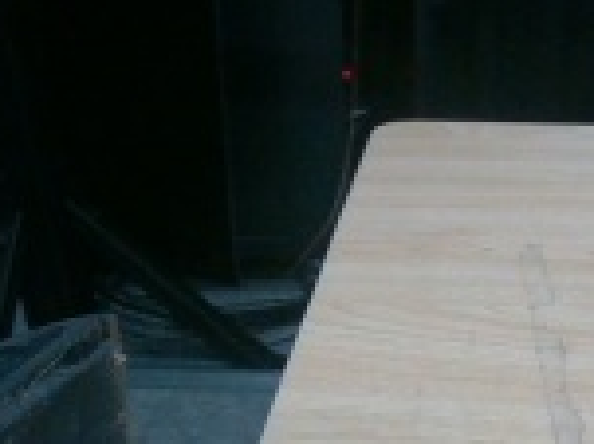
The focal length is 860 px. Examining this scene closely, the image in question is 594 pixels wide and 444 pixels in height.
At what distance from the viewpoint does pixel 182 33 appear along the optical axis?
51.50 inches

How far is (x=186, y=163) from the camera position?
1398mm

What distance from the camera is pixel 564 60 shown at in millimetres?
1383

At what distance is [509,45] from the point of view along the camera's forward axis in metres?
1.39
